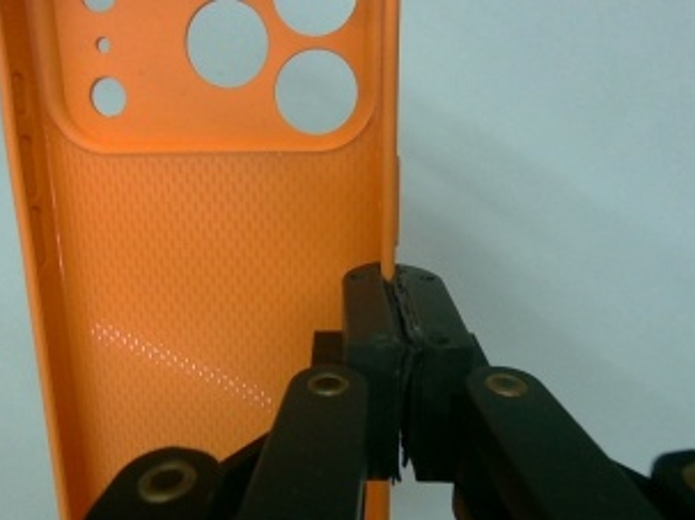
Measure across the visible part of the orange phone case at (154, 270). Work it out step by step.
True size ≈ 6.4 cm
Edges: (26, 270), (391, 270)
Apparent size = 391 - 26 = 365 px
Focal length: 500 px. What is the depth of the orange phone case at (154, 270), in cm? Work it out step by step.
Distance from the camera = focal length × true size / apparent size = 500 × 6.4 / 365 = 8.8 cm
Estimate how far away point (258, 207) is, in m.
0.09
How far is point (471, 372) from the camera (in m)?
0.07
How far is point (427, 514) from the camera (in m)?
0.18
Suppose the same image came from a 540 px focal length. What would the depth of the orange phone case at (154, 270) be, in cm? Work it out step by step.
Distance from the camera = focal length × true size / apparent size = 540 × 6.4 / 365 = 9.5 cm
